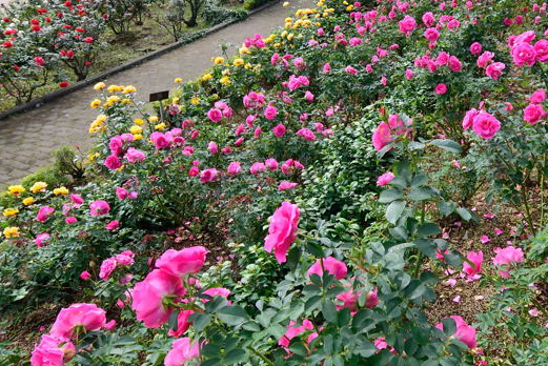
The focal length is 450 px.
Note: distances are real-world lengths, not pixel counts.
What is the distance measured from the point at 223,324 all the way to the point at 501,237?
82.6 inches

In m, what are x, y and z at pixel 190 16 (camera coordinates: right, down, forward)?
(-1.78, -3.73, 10.09)

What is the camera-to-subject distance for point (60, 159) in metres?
4.65

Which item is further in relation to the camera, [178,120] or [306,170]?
[178,120]

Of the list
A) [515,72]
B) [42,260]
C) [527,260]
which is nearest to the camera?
[527,260]

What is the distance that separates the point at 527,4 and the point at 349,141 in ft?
9.18

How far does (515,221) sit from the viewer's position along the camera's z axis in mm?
2744

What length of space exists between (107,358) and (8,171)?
14.0 feet

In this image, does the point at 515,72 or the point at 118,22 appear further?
the point at 118,22

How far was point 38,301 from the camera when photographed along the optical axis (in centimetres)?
320

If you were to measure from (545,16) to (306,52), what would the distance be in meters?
2.41

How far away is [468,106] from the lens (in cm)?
326

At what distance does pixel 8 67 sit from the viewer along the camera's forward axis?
6.68 m

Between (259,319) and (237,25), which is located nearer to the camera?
(259,319)

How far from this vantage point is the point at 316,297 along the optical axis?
117 cm

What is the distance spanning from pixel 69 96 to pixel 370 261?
6.90m

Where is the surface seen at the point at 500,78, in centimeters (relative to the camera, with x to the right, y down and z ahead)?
(153, -70, 277)

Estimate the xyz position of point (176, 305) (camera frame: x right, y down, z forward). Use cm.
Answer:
(-22, 28, 118)

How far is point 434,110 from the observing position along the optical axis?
3.32m

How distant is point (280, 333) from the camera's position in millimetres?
1208

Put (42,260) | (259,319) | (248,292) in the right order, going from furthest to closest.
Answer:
(42,260)
(248,292)
(259,319)

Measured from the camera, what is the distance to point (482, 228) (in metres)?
2.79

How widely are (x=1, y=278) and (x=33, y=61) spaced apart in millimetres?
4748
